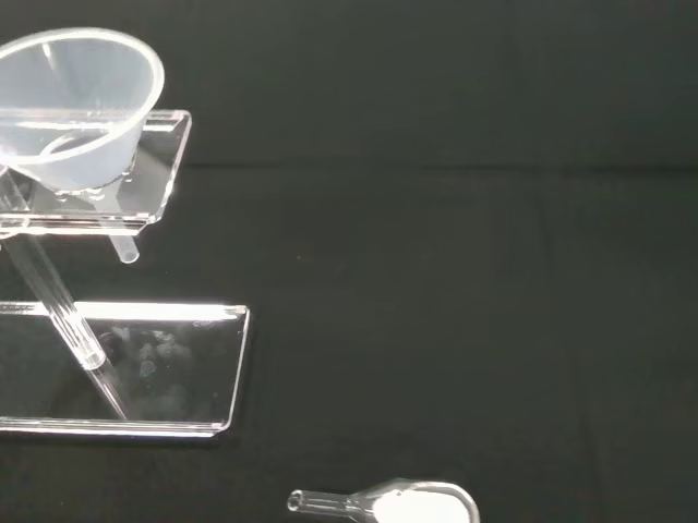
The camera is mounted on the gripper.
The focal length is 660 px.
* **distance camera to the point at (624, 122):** 0.607 m
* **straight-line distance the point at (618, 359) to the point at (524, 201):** 0.156 m
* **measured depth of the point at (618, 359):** 0.447 m
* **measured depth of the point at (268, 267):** 0.507 m
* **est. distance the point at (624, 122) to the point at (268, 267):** 0.350 m
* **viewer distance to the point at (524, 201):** 0.545 m
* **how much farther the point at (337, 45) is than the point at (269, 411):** 0.272 m
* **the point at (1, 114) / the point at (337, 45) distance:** 0.460 m
